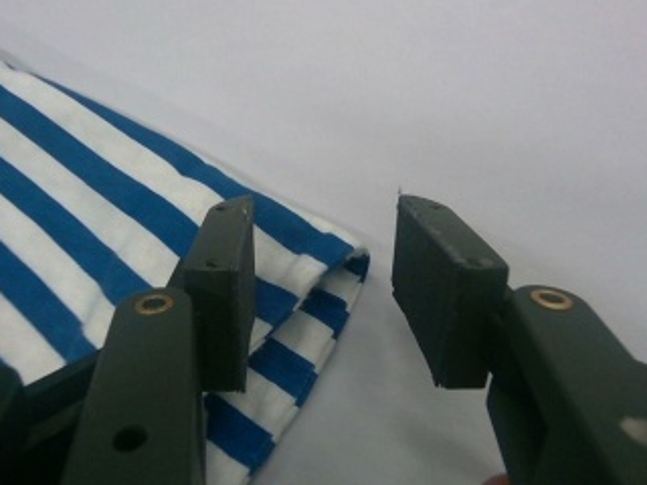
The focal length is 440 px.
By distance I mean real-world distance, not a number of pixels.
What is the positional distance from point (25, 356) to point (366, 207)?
9.5 cm

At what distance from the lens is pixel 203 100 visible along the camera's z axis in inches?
5.81

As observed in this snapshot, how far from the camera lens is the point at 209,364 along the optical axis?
74 mm

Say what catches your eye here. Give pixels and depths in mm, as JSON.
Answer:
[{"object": "shirt", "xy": [19, 203], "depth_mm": 127}]

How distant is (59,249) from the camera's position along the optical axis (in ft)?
0.365

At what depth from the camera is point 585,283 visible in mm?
114

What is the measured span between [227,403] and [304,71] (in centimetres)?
11.3

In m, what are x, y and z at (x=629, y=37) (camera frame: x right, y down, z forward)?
(0.105, -0.070, 0.157)

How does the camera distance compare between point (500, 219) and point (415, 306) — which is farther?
point (500, 219)

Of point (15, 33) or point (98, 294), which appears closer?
point (98, 294)

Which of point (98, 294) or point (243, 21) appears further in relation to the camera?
point (243, 21)

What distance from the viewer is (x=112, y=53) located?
0.161 metres

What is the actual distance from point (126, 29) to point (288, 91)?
76mm

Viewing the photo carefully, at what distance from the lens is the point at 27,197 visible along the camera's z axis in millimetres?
125

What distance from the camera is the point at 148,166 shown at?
121mm

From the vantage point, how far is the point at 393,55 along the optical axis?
0.514 ft

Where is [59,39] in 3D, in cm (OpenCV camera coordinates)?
(-10.4, -8.0, 16.6)

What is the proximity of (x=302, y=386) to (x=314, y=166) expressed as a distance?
0.210 ft
